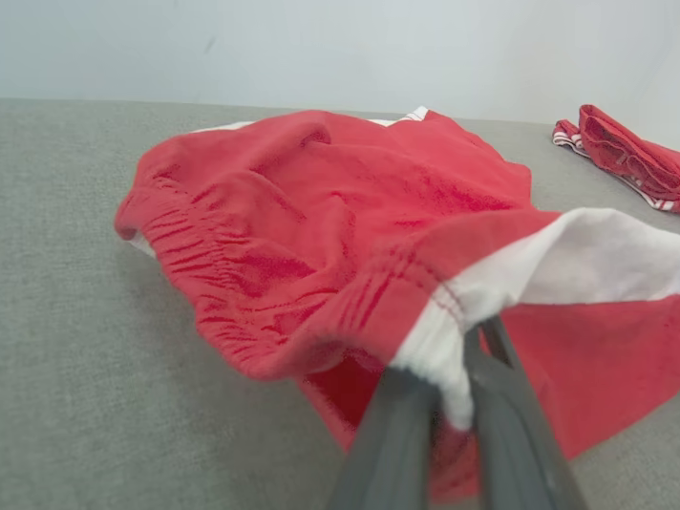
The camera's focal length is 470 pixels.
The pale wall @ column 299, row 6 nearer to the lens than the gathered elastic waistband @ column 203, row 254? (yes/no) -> no
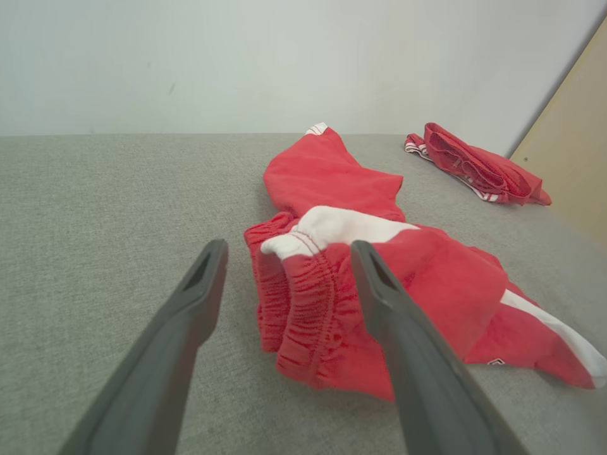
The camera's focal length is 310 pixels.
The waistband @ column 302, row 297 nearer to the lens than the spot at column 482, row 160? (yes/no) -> yes
